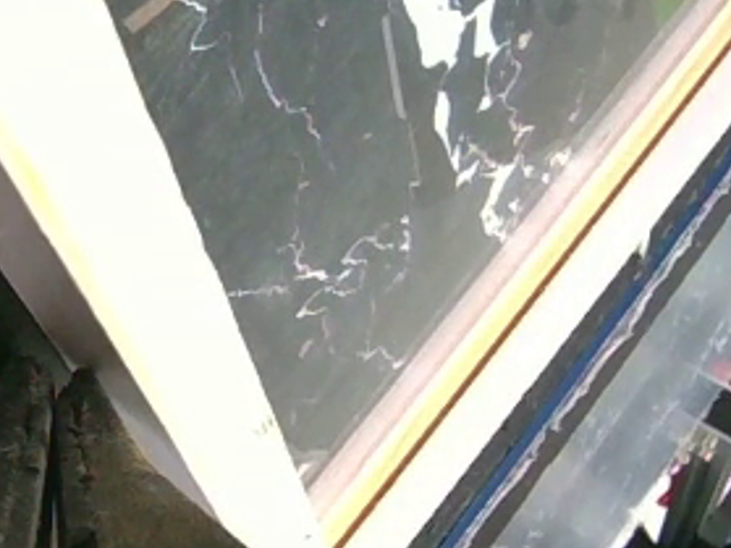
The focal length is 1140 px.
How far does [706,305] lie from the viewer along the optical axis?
596 millimetres

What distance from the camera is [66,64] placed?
106 mm

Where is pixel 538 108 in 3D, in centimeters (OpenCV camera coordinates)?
(3.5, -3.5, 25.6)

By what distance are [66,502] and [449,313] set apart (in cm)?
18.4

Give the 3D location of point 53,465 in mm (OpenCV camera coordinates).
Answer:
(-30, 19, 108)

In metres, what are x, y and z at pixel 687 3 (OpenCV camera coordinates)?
(0.077, -0.067, 0.307)

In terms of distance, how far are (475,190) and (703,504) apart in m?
0.855

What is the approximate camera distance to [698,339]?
63.5 centimetres

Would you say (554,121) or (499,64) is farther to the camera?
(554,121)

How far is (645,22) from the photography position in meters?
0.287

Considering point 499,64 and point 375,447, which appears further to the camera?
point 375,447

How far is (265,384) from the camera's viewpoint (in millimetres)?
209

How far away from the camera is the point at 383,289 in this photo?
0.235 metres

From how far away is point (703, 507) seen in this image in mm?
1051

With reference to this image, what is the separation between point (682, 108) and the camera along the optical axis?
1.036 feet

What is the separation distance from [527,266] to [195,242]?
159 mm

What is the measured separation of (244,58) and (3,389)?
0.055 m

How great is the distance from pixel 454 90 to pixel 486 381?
8.6 centimetres

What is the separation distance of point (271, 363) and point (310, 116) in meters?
0.052

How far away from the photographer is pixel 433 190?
0.230m
